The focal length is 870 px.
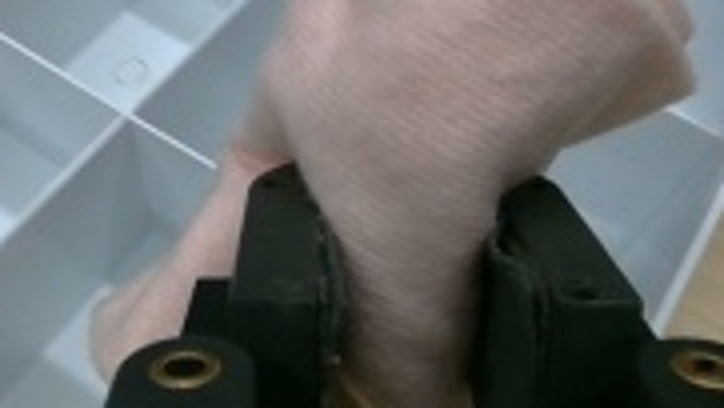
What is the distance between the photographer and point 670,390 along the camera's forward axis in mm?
67

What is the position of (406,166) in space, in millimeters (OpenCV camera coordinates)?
(4, -4, 85)

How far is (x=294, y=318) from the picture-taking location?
7.3 centimetres

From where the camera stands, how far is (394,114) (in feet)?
0.275

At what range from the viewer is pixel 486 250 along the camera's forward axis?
8.8 centimetres

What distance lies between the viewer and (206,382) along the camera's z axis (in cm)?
6.6

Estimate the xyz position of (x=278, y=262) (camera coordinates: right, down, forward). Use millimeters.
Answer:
(-8, 5, 79)

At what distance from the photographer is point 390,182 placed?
0.086 meters

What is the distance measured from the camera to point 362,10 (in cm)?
8.6

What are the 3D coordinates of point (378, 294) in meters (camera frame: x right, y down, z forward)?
(0.002, 0.009, 0.090)

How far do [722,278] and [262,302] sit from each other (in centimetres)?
22.5

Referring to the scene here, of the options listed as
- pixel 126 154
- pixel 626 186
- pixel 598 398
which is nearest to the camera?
pixel 598 398

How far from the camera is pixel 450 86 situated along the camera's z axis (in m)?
0.081

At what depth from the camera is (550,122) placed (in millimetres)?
84

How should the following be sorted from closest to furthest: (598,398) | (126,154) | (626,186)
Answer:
(598,398) → (126,154) → (626,186)

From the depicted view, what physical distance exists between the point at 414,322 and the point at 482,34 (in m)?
0.030

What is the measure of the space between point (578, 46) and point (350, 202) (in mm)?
27

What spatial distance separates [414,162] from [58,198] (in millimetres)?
135

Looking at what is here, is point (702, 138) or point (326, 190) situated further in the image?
point (702, 138)
